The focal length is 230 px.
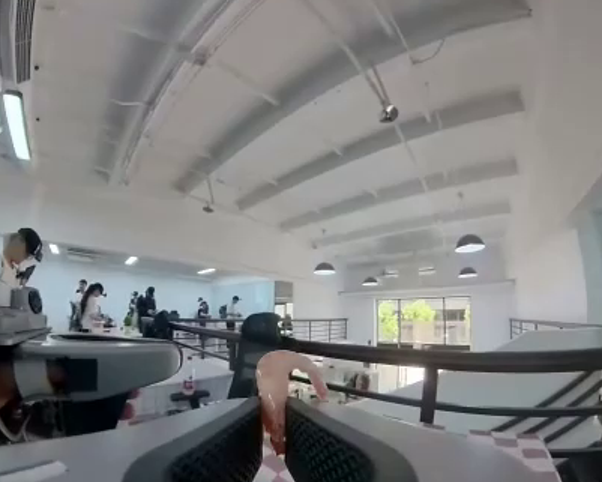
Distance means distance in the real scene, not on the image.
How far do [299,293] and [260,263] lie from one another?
4.693 ft

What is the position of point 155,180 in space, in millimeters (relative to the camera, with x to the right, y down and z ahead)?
(-2666, -1222, 3792)

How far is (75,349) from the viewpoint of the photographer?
7.7 centimetres

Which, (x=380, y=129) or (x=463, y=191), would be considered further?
(x=463, y=191)

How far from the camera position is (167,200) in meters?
4.151

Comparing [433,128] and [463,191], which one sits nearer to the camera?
[433,128]

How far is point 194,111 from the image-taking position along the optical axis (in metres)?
2.639

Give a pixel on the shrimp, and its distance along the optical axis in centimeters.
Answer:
[278, 389], 9.6 centimeters

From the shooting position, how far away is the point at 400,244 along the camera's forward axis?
6.108 m

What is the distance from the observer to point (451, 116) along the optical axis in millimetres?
2831

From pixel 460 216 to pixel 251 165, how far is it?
4582mm

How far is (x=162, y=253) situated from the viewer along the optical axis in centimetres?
390.0

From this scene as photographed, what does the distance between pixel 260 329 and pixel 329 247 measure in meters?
5.575

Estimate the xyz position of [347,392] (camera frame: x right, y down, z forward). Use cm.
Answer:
(25.1, 74.2, 97.3)

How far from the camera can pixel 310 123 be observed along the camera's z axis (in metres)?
3.184

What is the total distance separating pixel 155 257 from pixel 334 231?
4.497m

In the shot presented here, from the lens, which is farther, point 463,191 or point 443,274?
point 443,274

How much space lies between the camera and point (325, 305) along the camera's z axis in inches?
255.96
